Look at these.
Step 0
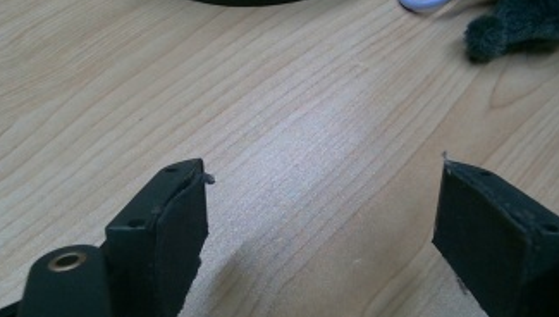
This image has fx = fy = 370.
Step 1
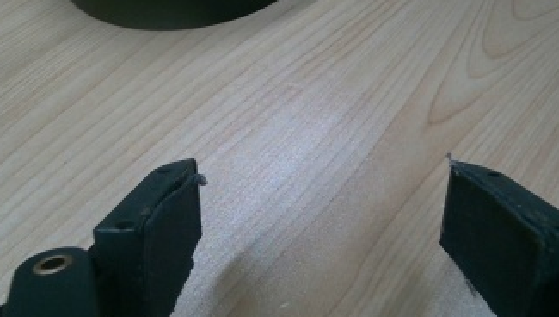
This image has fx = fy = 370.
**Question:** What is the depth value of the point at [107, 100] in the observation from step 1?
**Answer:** Close to 15.6 cm.

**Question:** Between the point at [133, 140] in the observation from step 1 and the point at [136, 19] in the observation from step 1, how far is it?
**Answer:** Around 6.4 cm, point to point.

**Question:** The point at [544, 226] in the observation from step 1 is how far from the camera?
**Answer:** That's 6.4 cm.

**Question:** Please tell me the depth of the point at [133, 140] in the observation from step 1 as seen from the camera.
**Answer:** 14.5 cm or so.

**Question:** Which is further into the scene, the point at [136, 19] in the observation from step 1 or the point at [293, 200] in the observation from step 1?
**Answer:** I think the point at [136, 19] in the observation from step 1.

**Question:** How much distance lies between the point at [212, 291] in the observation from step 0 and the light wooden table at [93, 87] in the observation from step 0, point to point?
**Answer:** Estimated: 10.2 cm.

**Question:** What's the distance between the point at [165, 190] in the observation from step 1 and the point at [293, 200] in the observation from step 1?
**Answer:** My estimate is 5.7 cm.

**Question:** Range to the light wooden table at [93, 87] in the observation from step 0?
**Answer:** Around 15.8 cm.

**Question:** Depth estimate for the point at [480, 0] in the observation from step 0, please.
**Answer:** Somewhere near 18.0 cm.

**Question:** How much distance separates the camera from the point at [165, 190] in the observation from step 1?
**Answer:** 7.9 cm.

